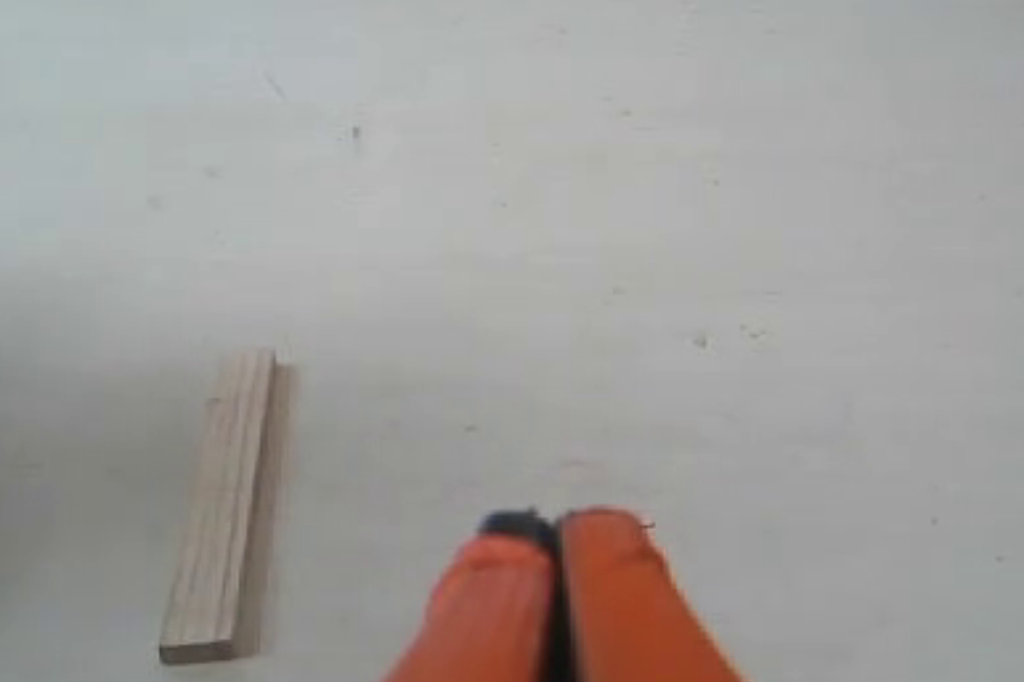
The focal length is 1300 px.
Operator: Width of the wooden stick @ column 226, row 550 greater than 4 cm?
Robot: nope
